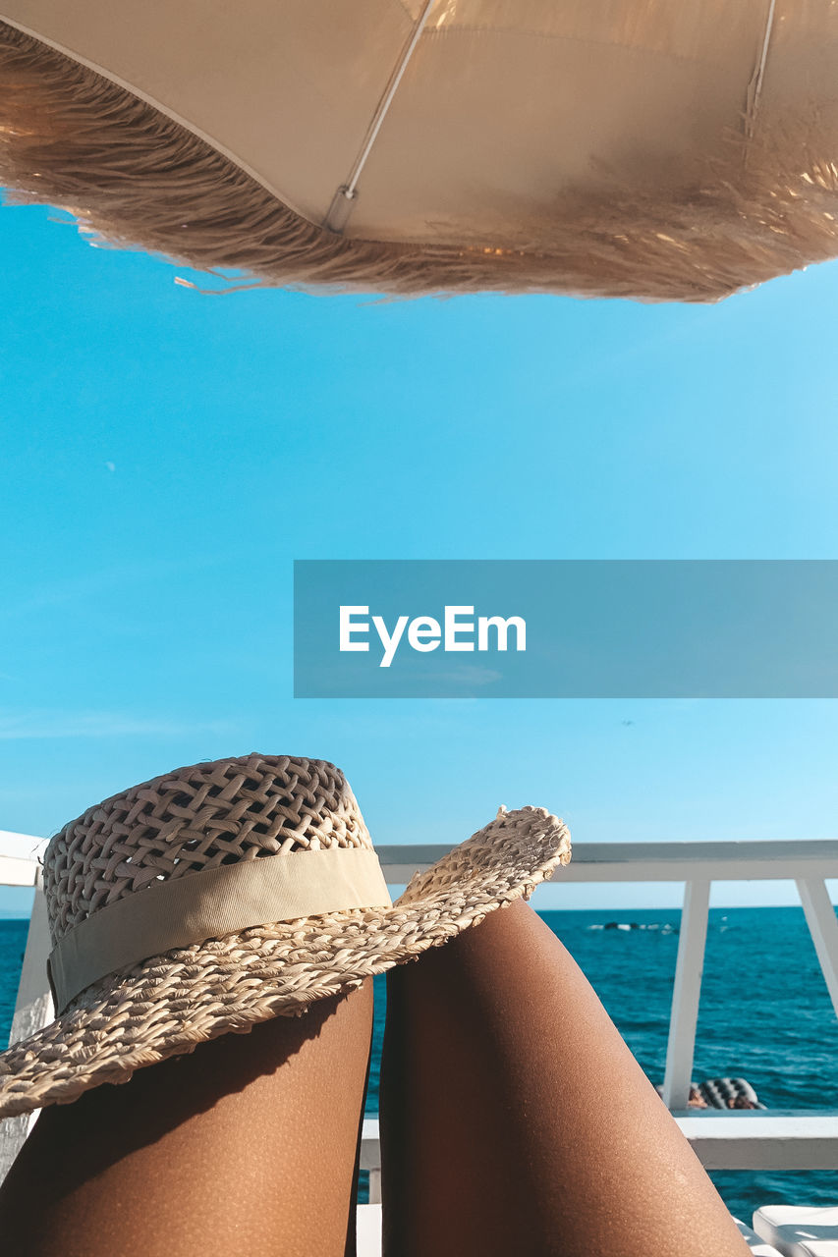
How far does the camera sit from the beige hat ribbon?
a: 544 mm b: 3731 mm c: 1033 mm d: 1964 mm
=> a
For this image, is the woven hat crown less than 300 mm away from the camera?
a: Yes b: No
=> b
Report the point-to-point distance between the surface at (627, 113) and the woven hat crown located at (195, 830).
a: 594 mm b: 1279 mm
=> a
